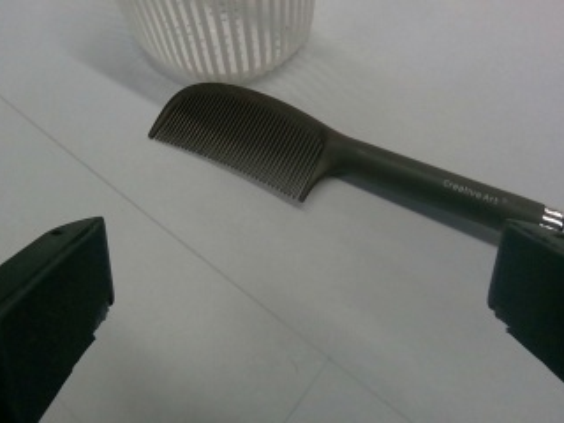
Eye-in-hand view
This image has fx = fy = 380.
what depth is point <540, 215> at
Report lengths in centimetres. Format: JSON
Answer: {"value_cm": 17.7}
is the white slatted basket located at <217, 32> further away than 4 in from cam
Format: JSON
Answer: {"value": true}
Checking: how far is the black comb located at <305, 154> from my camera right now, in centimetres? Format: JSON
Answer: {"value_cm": 21.0}
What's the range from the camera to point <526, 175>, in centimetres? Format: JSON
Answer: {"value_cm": 20.7}
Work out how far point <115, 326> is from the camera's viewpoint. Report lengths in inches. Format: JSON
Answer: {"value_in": 7.3}
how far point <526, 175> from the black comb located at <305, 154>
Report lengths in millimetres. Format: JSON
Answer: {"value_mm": 116}
